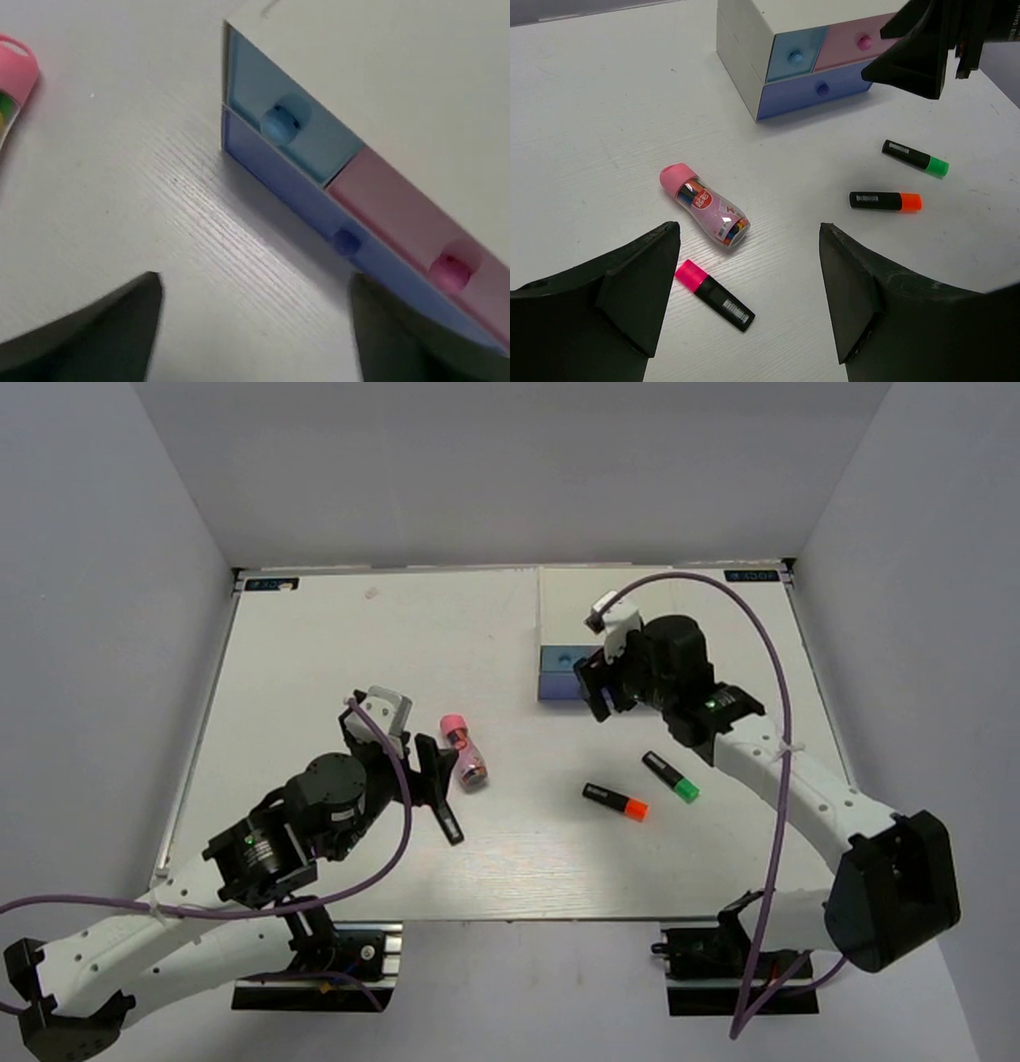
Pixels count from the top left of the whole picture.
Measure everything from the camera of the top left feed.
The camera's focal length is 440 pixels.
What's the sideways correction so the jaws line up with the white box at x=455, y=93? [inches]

Right by 3.3 inches

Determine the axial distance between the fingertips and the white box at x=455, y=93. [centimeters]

8.6 centimeters

